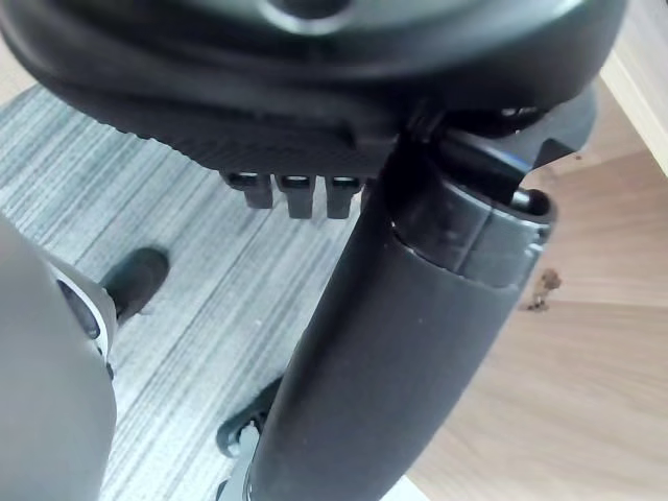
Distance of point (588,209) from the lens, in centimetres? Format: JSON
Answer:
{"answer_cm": 63.1}
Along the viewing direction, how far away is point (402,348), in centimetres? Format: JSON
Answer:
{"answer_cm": 5.9}
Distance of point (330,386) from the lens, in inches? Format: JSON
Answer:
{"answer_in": 2.5}
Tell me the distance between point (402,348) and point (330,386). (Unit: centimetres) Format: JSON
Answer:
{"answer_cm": 1.7}
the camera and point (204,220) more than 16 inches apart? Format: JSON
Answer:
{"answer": true}
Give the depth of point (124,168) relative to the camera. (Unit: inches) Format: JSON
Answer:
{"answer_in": 19.6}
